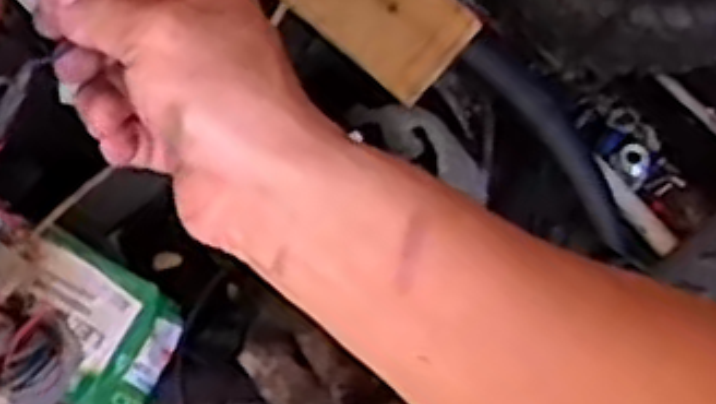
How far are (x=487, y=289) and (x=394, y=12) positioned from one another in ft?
1.266

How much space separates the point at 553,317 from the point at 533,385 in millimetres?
25

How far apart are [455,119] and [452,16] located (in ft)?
0.797

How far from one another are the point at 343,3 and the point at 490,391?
1.383 ft

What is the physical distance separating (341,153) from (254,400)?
18.86 inches

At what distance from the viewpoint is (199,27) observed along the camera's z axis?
0.475 meters

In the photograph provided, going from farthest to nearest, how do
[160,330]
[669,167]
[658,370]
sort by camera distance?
1. [669,167]
2. [160,330]
3. [658,370]

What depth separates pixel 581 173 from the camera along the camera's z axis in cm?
99.4

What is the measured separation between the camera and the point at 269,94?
47.0 centimetres

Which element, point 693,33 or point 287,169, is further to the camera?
point 693,33

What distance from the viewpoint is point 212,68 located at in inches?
18.37

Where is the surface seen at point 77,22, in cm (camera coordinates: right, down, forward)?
(-10.9, -6.9, 49.9)

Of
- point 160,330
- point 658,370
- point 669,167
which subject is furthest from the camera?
point 669,167

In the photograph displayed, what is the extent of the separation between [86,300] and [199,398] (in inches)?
4.10

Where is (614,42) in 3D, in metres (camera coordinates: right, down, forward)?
(0.190, -0.119, 0.973)

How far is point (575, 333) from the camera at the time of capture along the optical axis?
459 mm

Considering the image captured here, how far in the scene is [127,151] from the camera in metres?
0.534

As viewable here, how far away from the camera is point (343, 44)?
83.9 cm

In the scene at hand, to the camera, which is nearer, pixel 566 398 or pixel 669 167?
pixel 566 398

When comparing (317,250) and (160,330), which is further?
(160,330)

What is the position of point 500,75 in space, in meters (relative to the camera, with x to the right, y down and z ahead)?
(0.106, -0.094, 0.969)

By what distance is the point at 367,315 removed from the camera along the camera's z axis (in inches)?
18.67
